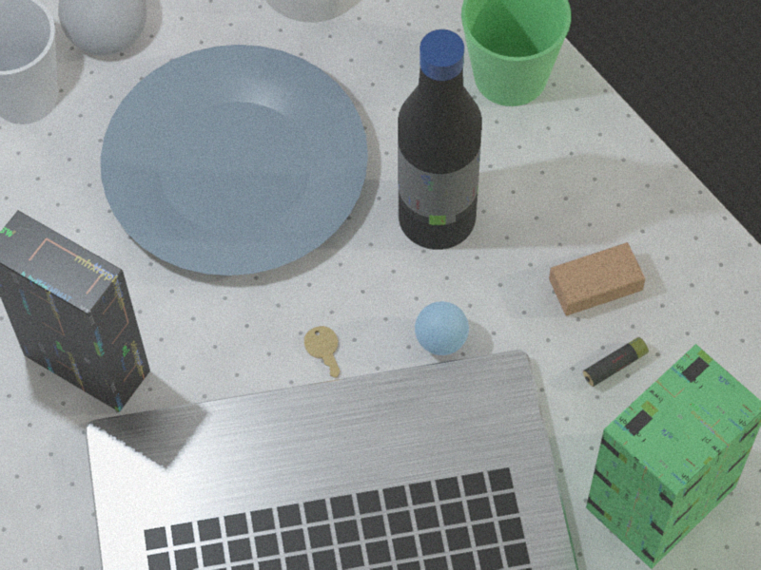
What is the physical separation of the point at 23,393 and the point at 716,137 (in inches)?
51.39

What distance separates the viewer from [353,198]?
1.52 m

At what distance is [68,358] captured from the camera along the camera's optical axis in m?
1.43

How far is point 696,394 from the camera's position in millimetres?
1305

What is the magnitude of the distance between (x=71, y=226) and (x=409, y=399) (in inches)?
11.77

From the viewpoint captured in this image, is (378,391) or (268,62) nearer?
(378,391)

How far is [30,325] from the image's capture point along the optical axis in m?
1.41

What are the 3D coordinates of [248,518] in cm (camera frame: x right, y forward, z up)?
(-9.3, 141.3, -16.5)

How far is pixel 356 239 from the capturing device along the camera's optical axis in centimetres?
152.6

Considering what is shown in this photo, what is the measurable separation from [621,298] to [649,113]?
3.606 ft

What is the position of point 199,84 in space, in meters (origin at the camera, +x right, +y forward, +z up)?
(-0.143, 1.578, 0.159)

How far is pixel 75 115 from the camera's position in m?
1.58

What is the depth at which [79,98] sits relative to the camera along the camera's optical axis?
1.59 meters

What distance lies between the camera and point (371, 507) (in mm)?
1414

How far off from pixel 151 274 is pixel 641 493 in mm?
422

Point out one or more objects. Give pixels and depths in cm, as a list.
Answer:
- ball (441, 328): 144.9 cm
- cup (514, 38): 159.3 cm

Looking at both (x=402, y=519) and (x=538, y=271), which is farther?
(x=538, y=271)
